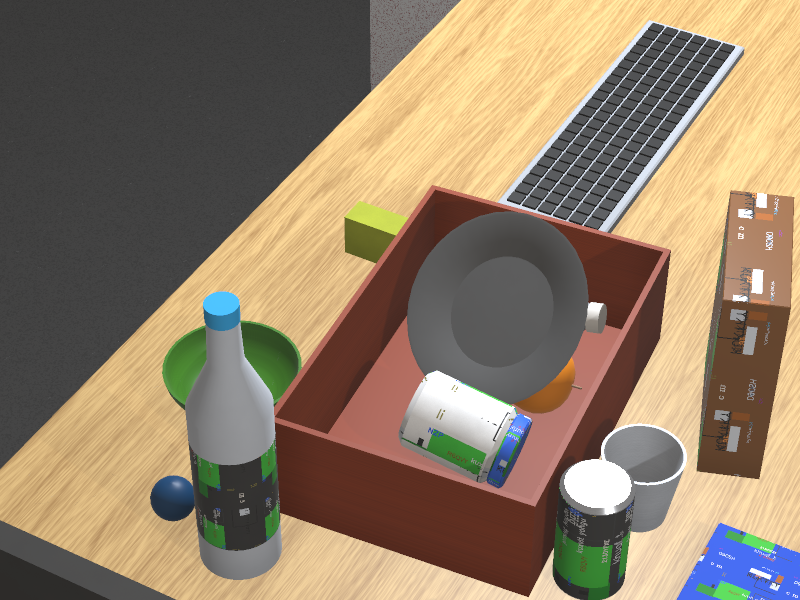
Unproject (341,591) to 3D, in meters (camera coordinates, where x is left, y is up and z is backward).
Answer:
(0.053, -0.264, -1.695)

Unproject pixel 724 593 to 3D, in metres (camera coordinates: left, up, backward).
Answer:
(-0.286, -0.259, -1.655)

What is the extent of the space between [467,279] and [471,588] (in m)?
0.329

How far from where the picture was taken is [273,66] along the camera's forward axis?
3938 mm

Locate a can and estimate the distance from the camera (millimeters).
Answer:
(593, 529), 1619 millimeters

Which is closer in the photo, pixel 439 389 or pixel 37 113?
pixel 439 389

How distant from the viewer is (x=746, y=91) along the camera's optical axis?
2.292m

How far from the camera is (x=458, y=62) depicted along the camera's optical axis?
233.8 cm

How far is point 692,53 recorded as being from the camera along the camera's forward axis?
7.624ft

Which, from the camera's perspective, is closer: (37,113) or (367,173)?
(367,173)

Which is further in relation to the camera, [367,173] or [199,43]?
[199,43]

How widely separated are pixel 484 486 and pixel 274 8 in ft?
8.625

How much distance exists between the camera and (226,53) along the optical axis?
397.5cm

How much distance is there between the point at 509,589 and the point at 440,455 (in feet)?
0.476

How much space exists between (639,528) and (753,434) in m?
0.141

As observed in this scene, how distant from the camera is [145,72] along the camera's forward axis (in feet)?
12.862

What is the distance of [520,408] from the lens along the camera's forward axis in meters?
1.869

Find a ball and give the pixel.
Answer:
[172, 498]

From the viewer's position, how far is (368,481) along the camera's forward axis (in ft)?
5.525
